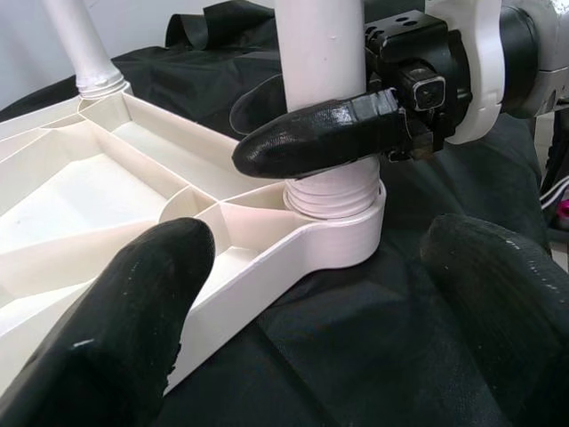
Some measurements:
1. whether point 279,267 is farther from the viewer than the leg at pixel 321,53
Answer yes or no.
yes
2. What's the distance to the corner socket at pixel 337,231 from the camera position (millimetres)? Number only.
187
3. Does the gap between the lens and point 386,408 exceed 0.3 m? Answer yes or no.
no
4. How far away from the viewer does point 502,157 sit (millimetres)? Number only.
245
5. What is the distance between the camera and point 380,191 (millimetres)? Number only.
196
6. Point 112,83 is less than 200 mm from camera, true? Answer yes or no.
no
